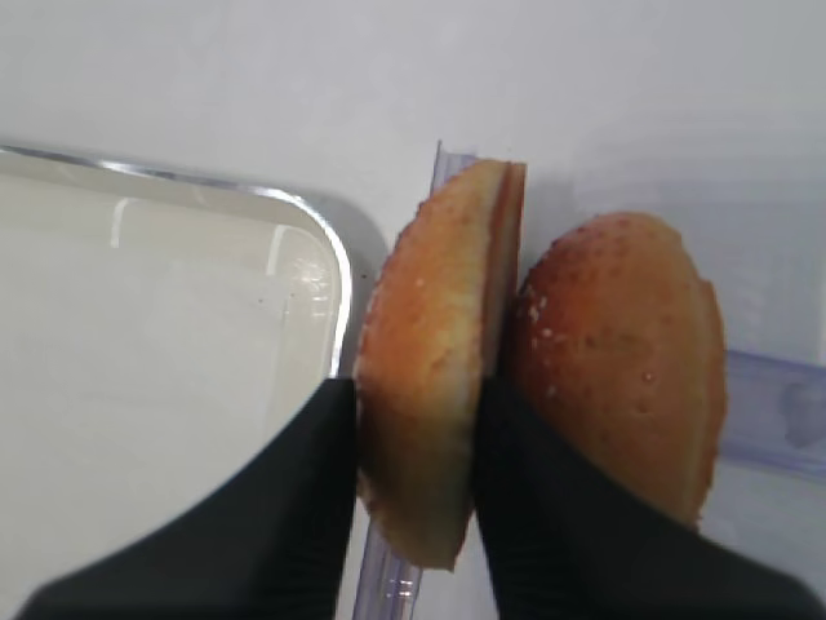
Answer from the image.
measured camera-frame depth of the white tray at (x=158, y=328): 228 mm
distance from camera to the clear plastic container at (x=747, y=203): 194 mm
